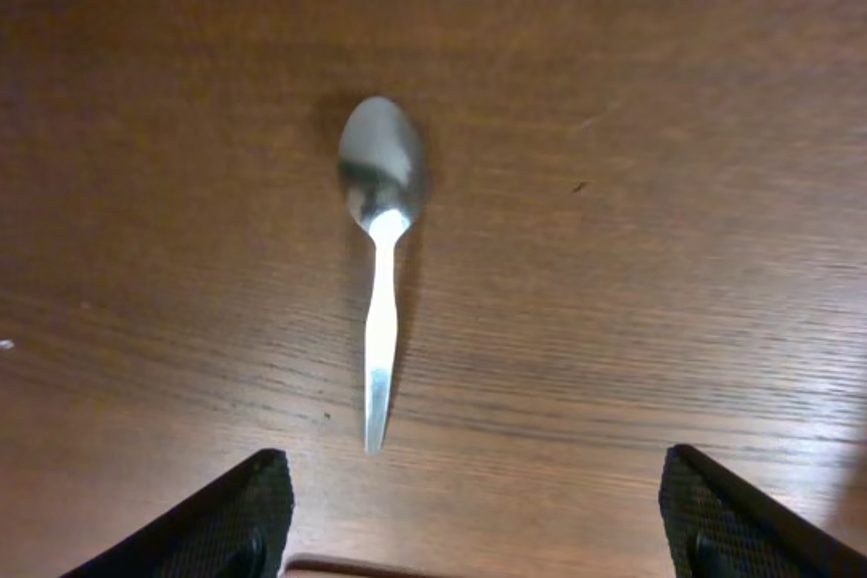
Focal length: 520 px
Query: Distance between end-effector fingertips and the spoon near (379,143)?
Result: I'd put it at 10.4 cm.
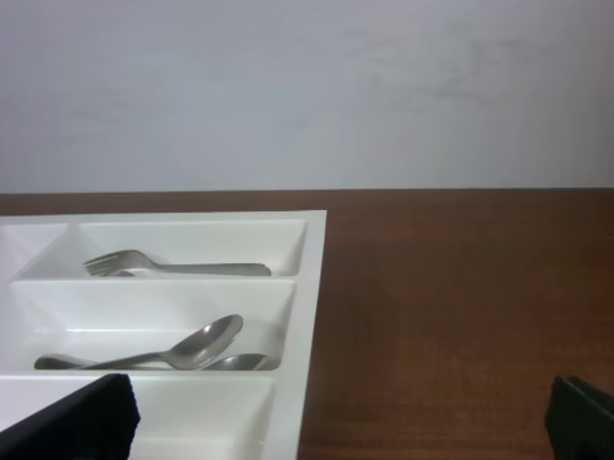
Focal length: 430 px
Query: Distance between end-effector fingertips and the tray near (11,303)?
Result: I'd put it at 37.4 cm.
